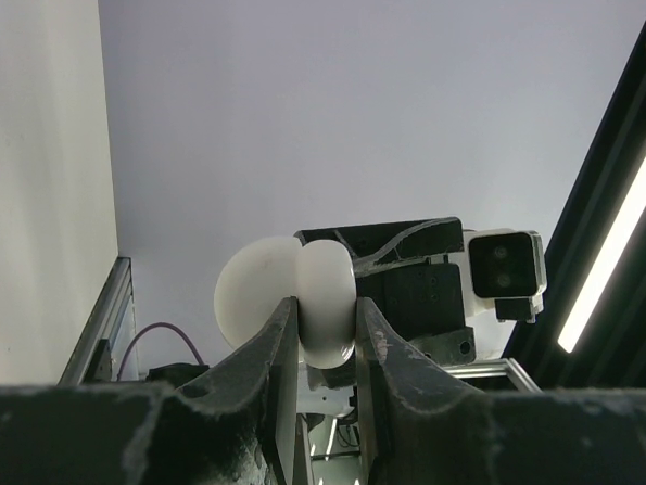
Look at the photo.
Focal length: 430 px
(1) camera to the surface at 49,267 distance pls
1) 23.2 cm
2) 41.1 cm
Solution: 2
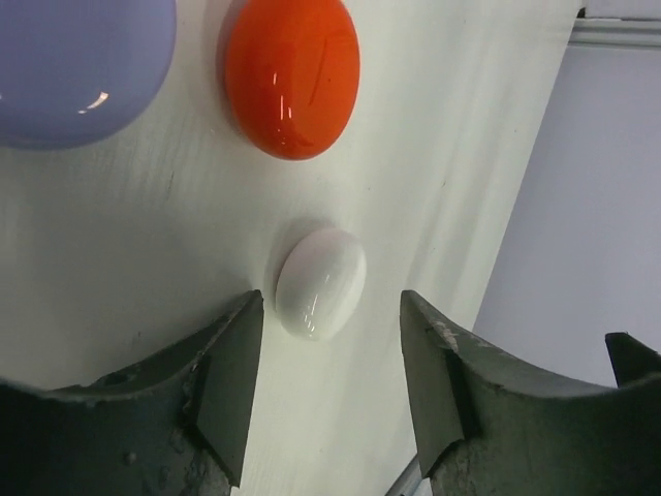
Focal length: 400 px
(2) camera to the surface at 339,58 distance pls
1) 5.4 cm
2) 11.5 cm
3) 2.5 cm
4) 24.8 cm
Solution: 2
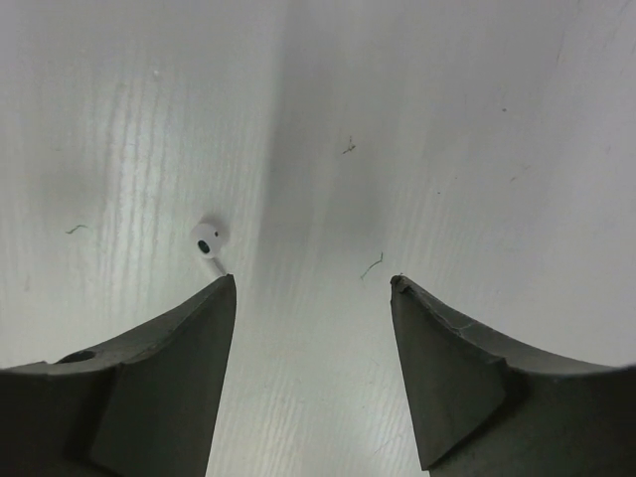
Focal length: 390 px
(3) camera to the surface at 13,279 distance pls
1) 26.5 cm
2) 11.3 cm
3) 40.7 cm
4) 17.3 cm
Solution: 4
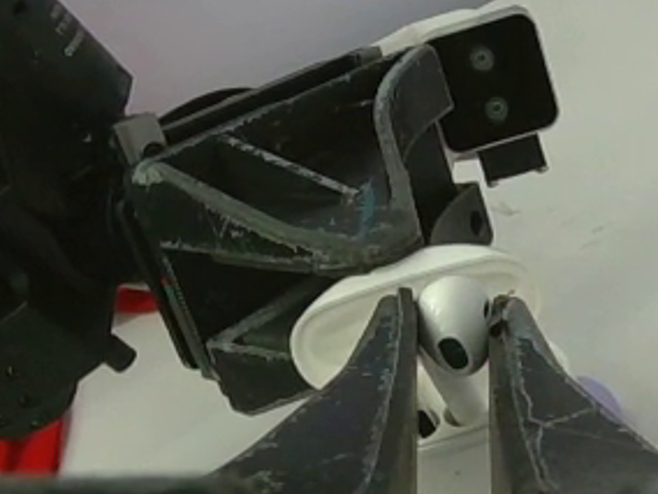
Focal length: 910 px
(4) camera to the surface at 397,386 distance pls
1) 18.9 cm
2) 10.4 cm
Solution: 2
